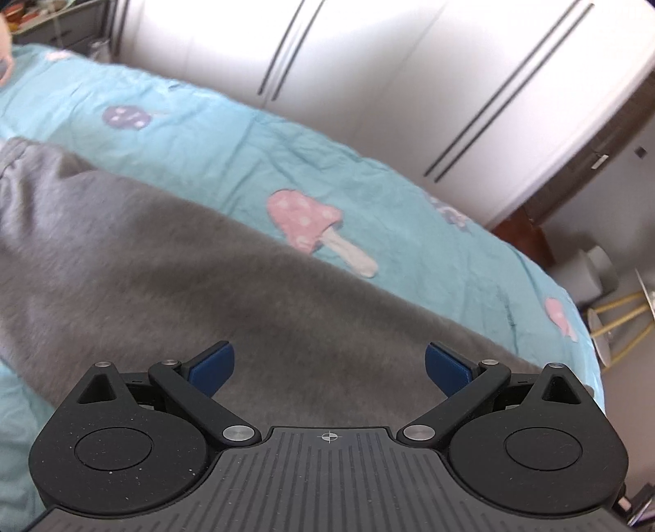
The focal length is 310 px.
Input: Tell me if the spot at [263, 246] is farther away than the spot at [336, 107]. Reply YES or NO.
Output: NO
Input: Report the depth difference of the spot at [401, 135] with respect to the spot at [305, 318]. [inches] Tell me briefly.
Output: Roughly 34.1 inches farther from the camera.
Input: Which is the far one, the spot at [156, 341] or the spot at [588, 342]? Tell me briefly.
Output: It's the spot at [588, 342].
